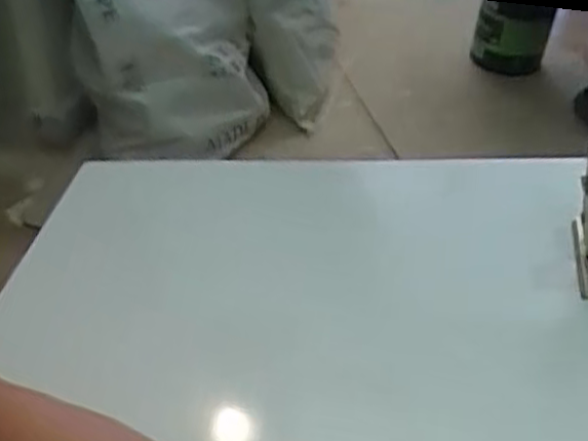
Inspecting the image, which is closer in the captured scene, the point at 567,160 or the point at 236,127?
the point at 567,160

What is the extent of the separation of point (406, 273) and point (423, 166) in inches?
7.96

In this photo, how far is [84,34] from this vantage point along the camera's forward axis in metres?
1.210

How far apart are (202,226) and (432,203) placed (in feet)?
0.604

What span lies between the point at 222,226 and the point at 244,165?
0.164 ft

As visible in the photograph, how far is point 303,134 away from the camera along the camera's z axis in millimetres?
1628

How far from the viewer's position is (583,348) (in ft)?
1.322

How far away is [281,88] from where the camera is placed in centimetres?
172.3

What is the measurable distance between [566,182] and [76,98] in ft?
3.287

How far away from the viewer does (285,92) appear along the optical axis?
172.4cm

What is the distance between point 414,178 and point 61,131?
0.987 meters

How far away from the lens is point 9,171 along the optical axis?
54.68 inches

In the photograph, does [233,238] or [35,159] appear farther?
[35,159]

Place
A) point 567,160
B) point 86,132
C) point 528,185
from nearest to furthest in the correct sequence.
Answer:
point 567,160, point 528,185, point 86,132

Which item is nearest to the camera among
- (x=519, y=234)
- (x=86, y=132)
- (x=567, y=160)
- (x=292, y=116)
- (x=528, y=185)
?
(x=567, y=160)

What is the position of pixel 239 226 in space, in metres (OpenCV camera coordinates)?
(-0.039, 0.004, 0.525)

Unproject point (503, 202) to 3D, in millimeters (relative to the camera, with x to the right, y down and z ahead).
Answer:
(157, -13, 556)

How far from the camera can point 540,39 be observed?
5.429ft

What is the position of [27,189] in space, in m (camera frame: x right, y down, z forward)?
(-0.489, -0.057, 1.355)

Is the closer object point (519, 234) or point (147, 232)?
point (147, 232)

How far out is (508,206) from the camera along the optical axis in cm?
56.7

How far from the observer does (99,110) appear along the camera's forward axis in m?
1.296

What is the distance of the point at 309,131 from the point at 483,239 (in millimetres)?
1022
